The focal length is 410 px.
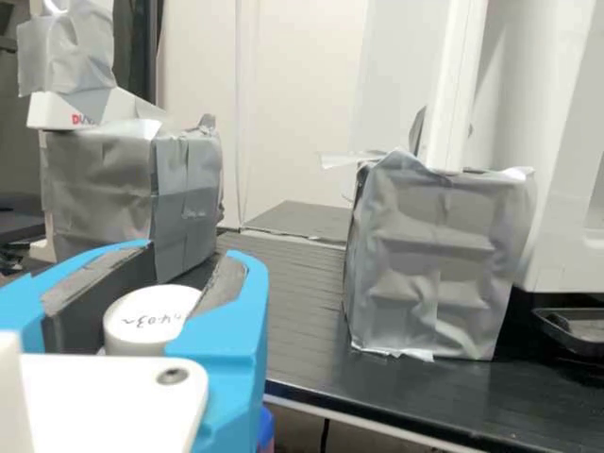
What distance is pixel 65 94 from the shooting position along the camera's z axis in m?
0.286

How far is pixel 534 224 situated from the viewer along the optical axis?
0.260m

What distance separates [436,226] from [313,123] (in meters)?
0.683

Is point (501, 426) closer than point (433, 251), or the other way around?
point (501, 426)

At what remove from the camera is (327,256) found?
0.405m

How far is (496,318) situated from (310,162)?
690 millimetres

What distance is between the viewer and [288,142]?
90.8 cm

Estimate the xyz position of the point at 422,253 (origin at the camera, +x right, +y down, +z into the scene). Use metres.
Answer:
(0.069, 0.016, 0.244)

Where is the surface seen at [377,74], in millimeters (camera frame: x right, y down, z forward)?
(84, -178, 481)

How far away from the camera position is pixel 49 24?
27.2 centimetres

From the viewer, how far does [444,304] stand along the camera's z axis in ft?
0.822

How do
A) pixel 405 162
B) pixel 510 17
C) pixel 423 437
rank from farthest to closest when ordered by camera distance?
1. pixel 510 17
2. pixel 405 162
3. pixel 423 437

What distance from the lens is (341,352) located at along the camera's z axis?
250 millimetres

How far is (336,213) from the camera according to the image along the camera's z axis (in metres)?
0.562

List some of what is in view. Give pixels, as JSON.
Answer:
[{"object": "round white cap", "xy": [144, 325]}]

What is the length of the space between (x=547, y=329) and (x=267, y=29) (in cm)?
81.5

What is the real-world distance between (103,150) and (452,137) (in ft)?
0.748

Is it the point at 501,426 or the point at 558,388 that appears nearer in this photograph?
the point at 501,426
